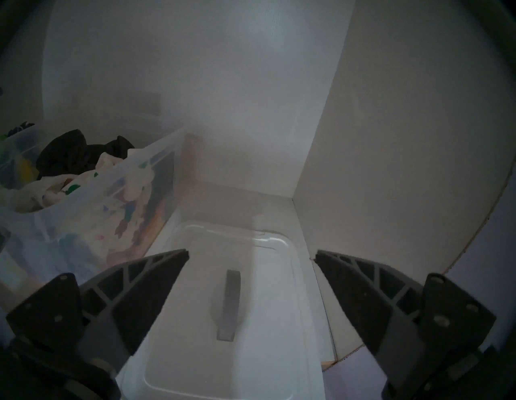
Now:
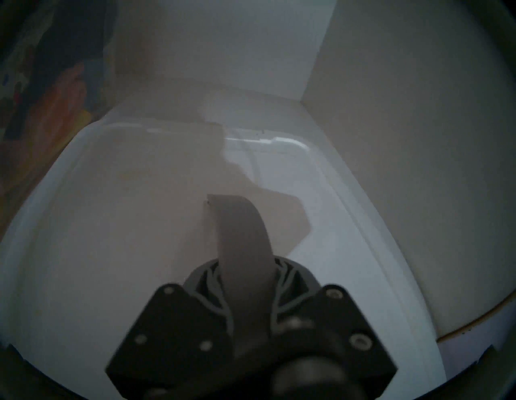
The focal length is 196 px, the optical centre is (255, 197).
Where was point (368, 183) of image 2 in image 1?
[317, 268]
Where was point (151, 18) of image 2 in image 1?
[194, 145]
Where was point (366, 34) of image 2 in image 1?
[324, 171]
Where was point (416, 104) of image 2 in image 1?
[338, 228]
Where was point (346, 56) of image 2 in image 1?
[314, 180]
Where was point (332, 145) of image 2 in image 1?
[304, 237]
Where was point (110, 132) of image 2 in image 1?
[175, 233]
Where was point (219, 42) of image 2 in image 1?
[237, 163]
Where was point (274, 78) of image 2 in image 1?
[273, 184]
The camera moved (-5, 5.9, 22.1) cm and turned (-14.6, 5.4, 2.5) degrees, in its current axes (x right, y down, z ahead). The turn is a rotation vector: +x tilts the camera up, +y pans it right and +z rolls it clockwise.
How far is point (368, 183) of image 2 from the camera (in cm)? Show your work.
Match in image 1: (317, 268)
Lens distortion: small
Corrected for the turn = (317, 268) rotated by (14.6, -5.4, -2.5) degrees = (296, 212)
Parallax in x = 296 - 368 = -72 px
Pixels from centre = 296 - 255 = 41 px
Depth = (focal length · move right - pixels from centre · move ahead) / parallax = (196 · (-5) - 41 · 22.1) / (-72) = (-980 - 906.1) / (-72) = -1886.1 / (-72) = 26.2 cm
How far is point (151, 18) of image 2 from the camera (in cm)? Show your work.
Match in image 1: (194, 145)
Lens distortion: too large to triangulate
Depth ≈ 31.7 cm
